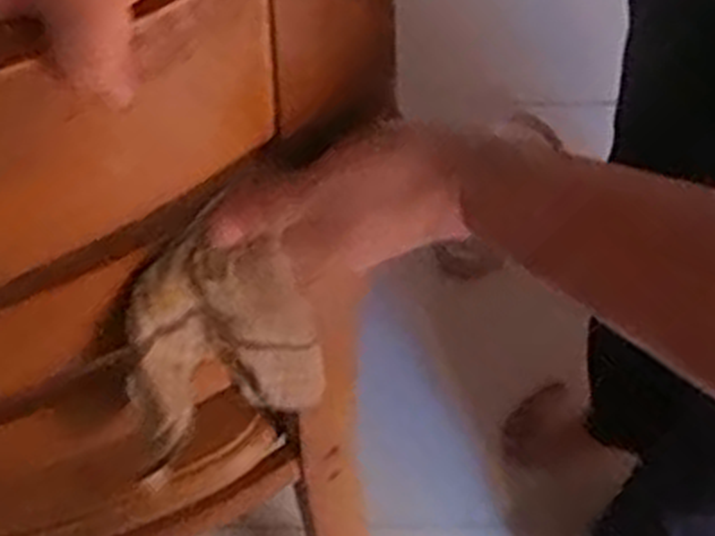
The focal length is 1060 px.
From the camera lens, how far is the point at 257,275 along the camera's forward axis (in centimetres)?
44.1

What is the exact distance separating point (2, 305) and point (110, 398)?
150 mm

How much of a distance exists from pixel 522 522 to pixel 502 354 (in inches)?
7.33

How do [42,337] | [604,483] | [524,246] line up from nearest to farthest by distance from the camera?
[524,246] → [42,337] → [604,483]

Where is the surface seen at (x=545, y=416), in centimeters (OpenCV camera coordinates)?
(20.7, 16.4, 118.2)

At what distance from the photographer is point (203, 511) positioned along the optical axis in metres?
0.731

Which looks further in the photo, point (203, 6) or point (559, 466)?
point (559, 466)

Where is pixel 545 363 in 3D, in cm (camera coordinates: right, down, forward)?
(20.9, 10.6, 119.7)

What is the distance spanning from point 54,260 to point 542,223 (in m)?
0.192

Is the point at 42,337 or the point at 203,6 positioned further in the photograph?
the point at 42,337

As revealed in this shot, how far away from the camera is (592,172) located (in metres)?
0.425

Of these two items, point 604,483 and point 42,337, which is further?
point 604,483

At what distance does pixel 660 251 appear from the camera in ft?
1.333

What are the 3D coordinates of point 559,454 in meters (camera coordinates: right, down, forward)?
(0.219, 0.202, 1.166)

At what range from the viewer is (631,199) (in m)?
0.417

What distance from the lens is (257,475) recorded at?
0.745 metres

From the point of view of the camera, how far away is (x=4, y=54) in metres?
0.310

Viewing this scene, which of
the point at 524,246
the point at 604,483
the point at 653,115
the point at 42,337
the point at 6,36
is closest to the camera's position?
the point at 6,36

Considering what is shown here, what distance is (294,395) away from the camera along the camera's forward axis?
1.660 feet

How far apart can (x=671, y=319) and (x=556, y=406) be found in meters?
0.807

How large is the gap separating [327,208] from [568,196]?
95mm

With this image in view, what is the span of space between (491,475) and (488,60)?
0.564m

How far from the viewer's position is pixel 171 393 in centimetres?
47.9
